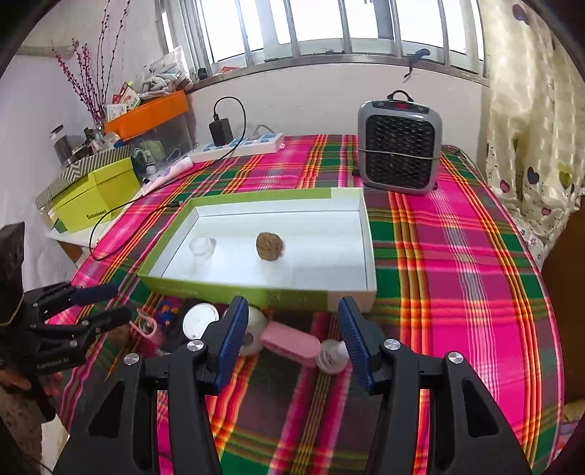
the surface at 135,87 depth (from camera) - 15.6 inches
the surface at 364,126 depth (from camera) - 10.0 inches
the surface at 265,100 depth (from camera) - 21.7 inches
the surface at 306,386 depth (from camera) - 5.7 inches
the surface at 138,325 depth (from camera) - 7.4 inches
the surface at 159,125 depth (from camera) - 19.3 inches
